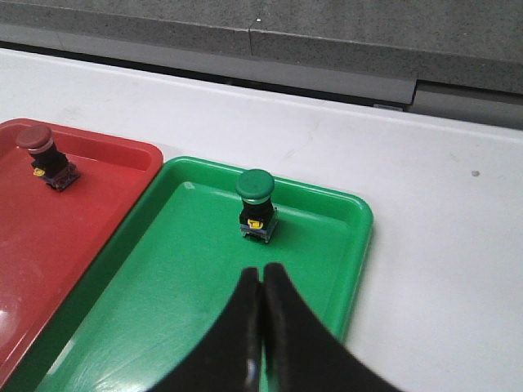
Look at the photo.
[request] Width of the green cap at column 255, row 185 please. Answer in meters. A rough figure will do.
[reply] 0.04 metres.
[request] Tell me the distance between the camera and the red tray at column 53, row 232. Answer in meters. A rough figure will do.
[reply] 0.46 metres.
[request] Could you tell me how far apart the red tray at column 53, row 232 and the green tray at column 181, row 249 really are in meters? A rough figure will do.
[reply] 0.15 metres.
